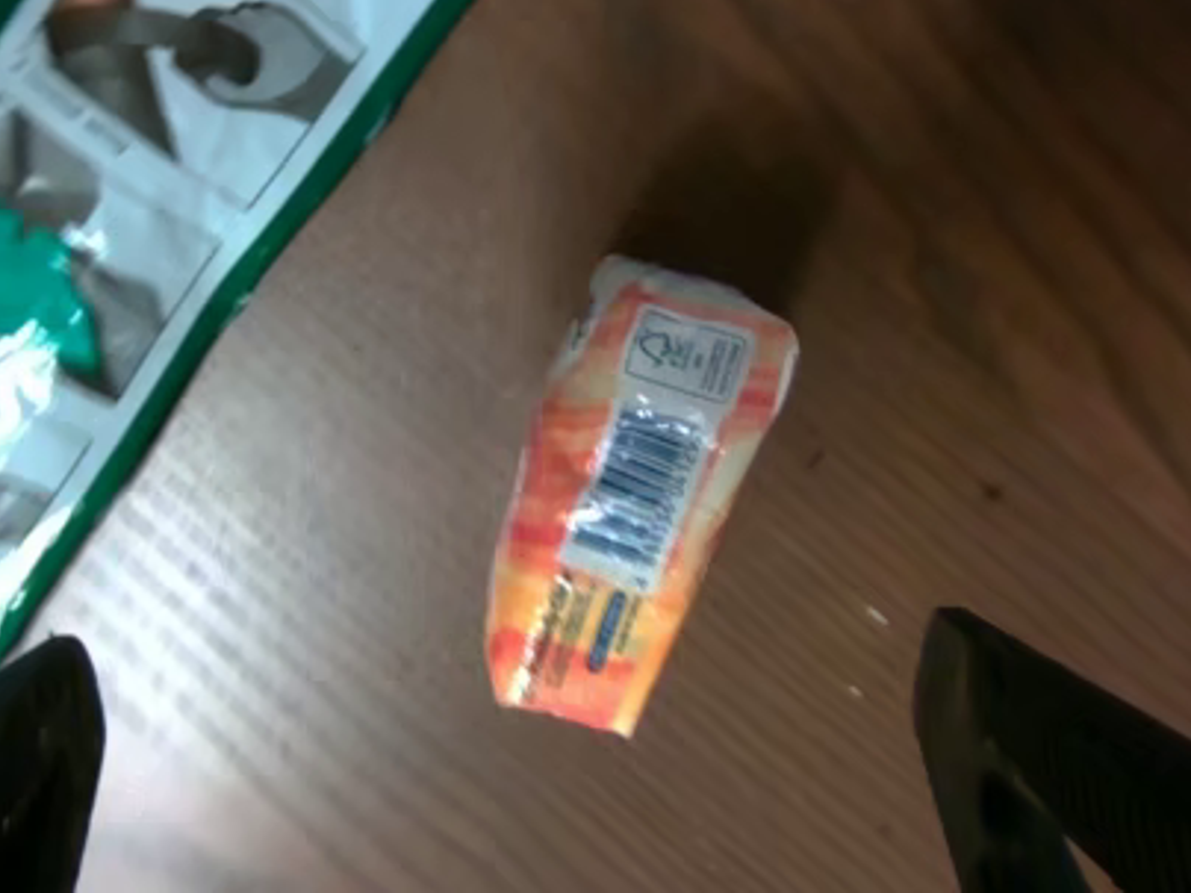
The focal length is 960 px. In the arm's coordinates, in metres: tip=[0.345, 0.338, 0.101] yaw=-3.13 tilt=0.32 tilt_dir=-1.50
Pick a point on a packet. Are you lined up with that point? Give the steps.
Packet: at (667, 381)
Spot straight below the gripper: (495, 518)
Offset right in the image ≈ 0.026 m
Offset up in the image ≈ 0.026 m
Image right, in the arm's axes = (cos(yaw), sin(yaw)) = (cos(-3.13), sin(-3.13)) = (-1.000, -0.012)
Image up, in the arm's axes = (-sin(yaw), cos(yaw)) = (0.012, -1.000)
Move = offset right · image right + offset up · image up = 0.026 · (-1.000, -0.012) + 0.026 · (0.012, -1.000) = (-0.026, -0.026) m
Goal = tip + move = (0.345, 0.338) + (-0.026, -0.026) = (0.319, 0.312) m
Length of the move = √((-0.026)² + (-0.026)²) = 0.037 m
Lined up (within 0.02 m)? 0.037 ≥ 0.02, so no
